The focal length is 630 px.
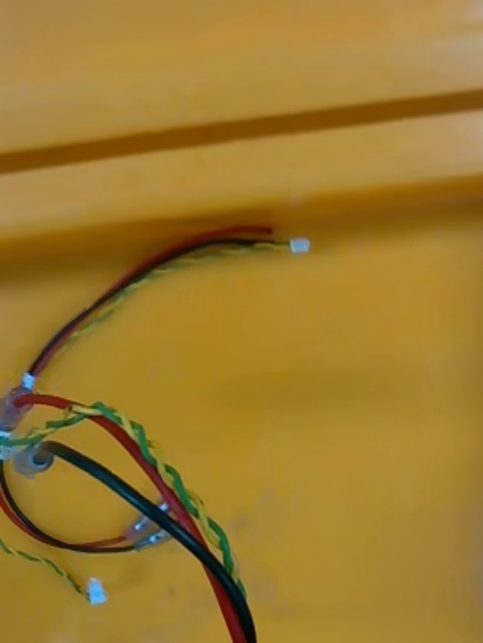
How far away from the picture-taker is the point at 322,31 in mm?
211

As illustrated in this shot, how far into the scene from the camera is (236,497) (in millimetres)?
231

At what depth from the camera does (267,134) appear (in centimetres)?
15.3

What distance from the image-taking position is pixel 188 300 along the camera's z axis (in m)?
0.221

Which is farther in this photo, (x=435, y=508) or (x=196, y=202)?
(x=435, y=508)

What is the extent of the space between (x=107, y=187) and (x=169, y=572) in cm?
15.2

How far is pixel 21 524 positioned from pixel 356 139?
0.583 ft

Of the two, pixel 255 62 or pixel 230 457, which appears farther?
pixel 230 457

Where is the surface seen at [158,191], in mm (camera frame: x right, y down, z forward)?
(-20, -31, 153)

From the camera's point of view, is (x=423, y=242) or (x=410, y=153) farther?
(x=423, y=242)

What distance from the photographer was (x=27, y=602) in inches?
9.21

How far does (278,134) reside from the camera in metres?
0.153

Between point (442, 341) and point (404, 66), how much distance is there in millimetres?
106

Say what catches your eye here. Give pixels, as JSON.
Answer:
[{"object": "cables", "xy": [120, 468]}]

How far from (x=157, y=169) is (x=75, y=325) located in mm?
84

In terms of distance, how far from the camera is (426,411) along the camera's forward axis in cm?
22.9

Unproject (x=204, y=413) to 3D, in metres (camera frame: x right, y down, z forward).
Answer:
(-0.013, 0.033, 0.226)

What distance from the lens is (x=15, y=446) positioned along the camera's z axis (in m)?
0.223
